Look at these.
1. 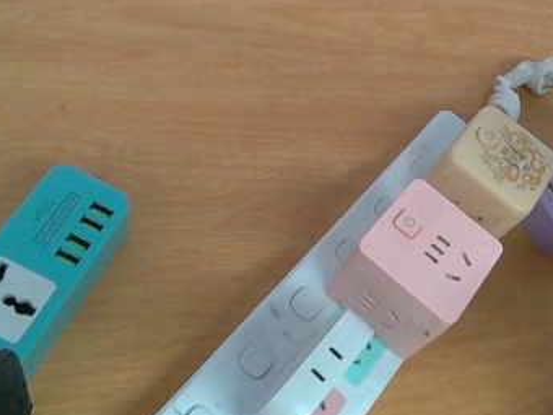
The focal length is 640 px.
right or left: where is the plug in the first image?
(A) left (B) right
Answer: (B) right
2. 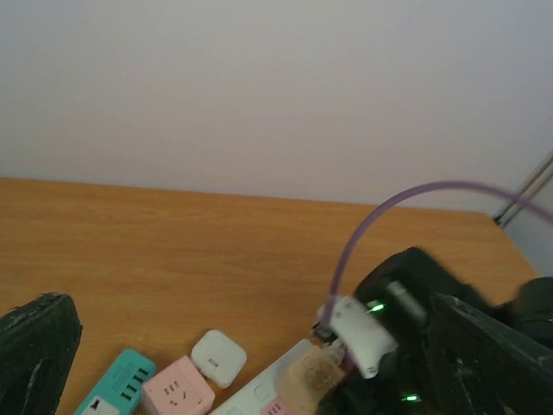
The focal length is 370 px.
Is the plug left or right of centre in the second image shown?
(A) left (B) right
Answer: (A) left
